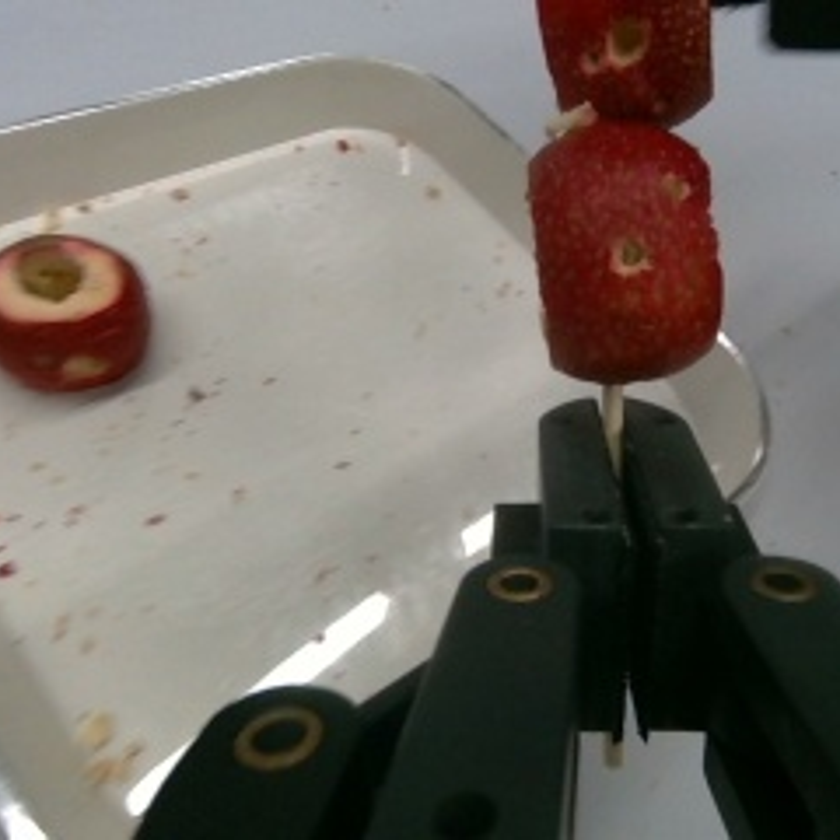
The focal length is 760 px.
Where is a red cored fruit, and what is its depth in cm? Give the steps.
Pixel: (57, 299)
Endpoints: (59, 236), (59, 390)
Size in pixels = 390 - 236 = 154 px
Real size ~ 2.8 cm
Distance from the camera = focal length * real size / size in pixels = 760 * 2.8 / 154 = 13.8 cm
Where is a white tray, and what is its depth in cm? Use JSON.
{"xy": [187, 537], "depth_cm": 13.1}
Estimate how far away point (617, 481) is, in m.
0.089
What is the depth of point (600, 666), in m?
0.077
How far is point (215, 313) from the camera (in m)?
0.159
